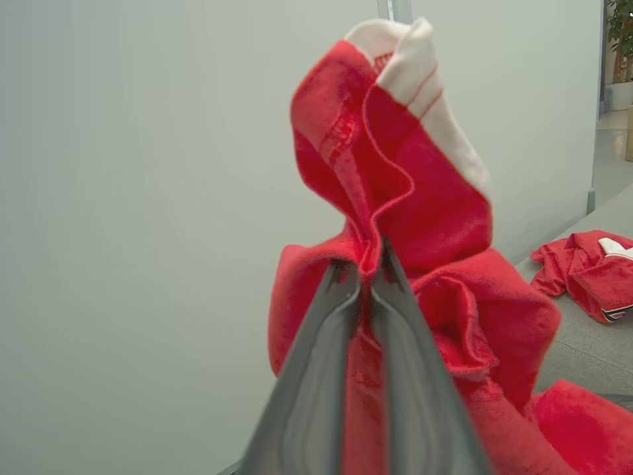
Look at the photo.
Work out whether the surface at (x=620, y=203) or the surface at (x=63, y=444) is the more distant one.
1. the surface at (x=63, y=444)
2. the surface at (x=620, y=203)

2

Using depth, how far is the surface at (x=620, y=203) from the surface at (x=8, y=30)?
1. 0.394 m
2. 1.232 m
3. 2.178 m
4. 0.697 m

2

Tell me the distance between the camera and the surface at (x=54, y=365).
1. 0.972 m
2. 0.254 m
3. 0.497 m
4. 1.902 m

3

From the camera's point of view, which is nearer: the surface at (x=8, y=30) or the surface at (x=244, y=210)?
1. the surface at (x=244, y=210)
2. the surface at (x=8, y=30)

2

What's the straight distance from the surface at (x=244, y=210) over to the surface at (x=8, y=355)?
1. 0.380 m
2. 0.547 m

1

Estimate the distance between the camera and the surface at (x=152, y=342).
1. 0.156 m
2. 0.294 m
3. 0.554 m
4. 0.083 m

3

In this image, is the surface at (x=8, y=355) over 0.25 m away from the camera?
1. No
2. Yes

2

